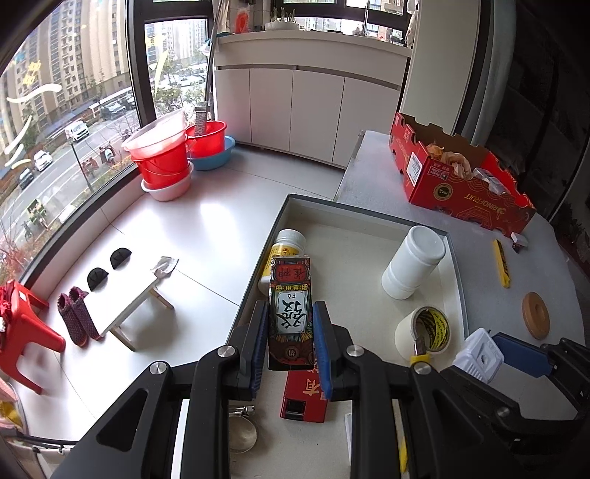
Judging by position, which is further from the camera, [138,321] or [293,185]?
[293,185]

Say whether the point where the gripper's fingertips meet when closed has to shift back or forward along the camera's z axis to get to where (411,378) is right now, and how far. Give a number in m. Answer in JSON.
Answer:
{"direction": "back", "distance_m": 0.068}

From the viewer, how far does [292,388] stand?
14.6 cm

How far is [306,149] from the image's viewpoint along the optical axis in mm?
1282

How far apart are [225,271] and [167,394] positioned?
0.831 meters

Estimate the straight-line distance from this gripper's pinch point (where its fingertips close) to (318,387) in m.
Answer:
0.072

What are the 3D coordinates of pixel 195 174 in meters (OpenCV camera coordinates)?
(-0.593, -0.489, 1.285)

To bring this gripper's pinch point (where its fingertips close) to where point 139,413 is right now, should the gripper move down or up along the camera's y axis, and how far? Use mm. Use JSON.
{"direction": "down", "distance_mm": 19}

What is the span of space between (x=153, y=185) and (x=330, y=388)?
1.283 m

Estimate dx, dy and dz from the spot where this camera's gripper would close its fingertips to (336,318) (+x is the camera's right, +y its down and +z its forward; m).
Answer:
(0.042, 0.025, 0.065)

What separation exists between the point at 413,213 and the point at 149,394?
0.360 meters

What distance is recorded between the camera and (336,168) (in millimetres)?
1351

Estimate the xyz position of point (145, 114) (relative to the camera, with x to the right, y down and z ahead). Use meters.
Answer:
(-0.833, -0.794, 0.938)

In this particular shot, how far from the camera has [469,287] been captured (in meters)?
0.224

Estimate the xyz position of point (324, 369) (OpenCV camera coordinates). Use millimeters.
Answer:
(13, 43, 74)

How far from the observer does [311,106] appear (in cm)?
105.2

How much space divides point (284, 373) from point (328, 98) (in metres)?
1.229

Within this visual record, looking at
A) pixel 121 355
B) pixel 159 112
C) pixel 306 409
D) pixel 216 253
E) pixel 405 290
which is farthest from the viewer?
pixel 159 112

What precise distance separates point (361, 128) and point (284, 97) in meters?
0.467

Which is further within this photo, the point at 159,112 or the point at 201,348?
the point at 159,112

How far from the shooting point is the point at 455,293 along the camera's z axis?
19.0 centimetres

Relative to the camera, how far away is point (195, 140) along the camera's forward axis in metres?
1.134

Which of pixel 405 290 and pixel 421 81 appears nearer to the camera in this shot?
pixel 405 290

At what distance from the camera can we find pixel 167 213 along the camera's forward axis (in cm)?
105.7

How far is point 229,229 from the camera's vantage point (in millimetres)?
1001

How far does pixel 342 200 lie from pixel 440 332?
0.214 metres

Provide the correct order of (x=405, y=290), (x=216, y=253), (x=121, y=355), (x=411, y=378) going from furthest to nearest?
(x=216, y=253) > (x=121, y=355) > (x=405, y=290) > (x=411, y=378)
